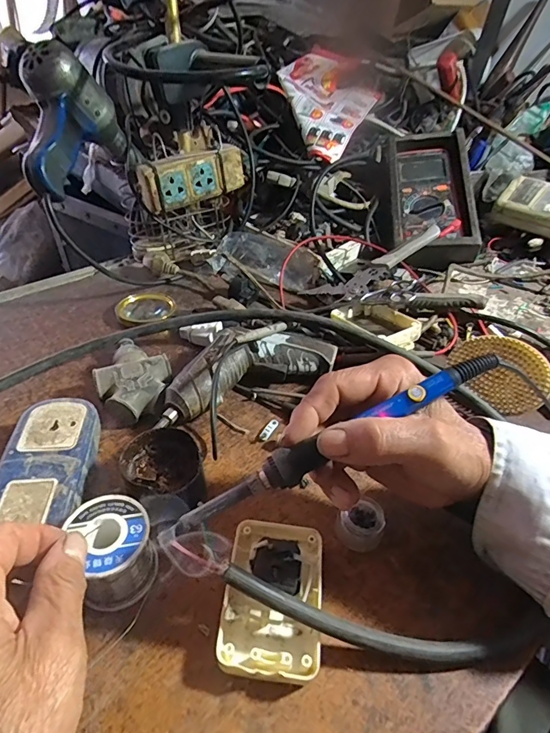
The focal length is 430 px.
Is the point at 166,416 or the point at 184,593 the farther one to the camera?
the point at 166,416

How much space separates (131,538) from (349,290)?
14.40 inches

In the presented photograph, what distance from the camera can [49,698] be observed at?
0.161 metres

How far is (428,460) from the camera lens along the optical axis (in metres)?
0.226

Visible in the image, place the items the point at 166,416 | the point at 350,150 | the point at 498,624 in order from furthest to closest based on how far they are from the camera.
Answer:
1. the point at 350,150
2. the point at 166,416
3. the point at 498,624

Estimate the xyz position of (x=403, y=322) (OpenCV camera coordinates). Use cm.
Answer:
(14.2, -4.9, 47.5)

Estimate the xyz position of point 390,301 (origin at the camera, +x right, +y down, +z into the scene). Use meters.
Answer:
(0.130, -0.073, 0.482)

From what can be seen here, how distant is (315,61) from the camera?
696 millimetres

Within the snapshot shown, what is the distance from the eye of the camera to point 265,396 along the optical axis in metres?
0.413

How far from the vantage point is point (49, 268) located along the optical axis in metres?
1.676

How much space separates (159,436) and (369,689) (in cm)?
21.7

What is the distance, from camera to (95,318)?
50.3cm

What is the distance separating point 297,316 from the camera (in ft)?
1.433

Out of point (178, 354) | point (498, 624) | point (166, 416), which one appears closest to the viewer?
point (498, 624)

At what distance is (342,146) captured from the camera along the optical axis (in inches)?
24.65

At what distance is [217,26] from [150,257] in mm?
529

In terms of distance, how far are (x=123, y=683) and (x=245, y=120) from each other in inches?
28.65

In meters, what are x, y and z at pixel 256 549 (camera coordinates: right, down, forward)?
(-0.012, 0.119, 0.280)

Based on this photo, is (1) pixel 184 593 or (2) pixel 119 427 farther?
(2) pixel 119 427

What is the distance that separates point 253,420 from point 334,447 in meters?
0.177

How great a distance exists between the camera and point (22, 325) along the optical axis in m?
0.489

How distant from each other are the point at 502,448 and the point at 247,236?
441mm

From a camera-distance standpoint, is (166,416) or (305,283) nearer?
(166,416)
